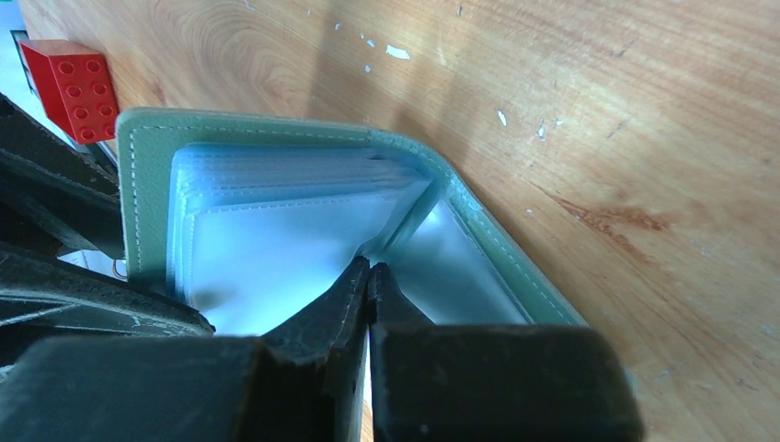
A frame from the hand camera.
Query: How far to the side of the end effector does the red block lie, in inches?
Result: 8.7 inches left, roughly.
Query: how much further does the gripper need to advance to be level with the red block
Use inches.
Result: 7.0 inches forward.
